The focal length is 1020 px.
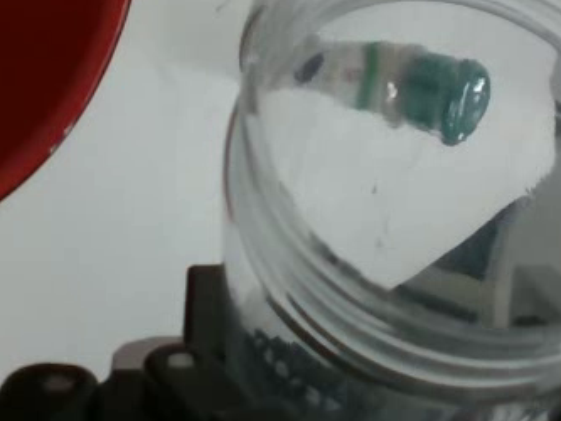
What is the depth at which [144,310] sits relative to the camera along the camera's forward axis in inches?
17.40

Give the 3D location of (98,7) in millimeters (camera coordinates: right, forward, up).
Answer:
(-51, 285, 58)

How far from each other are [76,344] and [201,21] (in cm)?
14.2

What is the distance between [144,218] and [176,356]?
28.2 cm

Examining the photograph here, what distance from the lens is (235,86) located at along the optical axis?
450 millimetres

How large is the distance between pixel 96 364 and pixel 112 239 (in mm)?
56

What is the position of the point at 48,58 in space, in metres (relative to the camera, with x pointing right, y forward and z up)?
(-0.066, 0.284, 0.043)

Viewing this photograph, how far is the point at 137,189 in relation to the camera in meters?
0.41

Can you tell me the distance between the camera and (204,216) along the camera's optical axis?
459 mm

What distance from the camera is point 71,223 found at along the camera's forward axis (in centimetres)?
38.6

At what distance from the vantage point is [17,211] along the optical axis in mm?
360

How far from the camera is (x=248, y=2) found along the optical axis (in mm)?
440

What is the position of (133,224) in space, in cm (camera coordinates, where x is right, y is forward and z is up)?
(-6.1, 41.9, -0.6)

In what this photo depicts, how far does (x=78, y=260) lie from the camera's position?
15.59 inches

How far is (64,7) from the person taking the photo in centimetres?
28.6
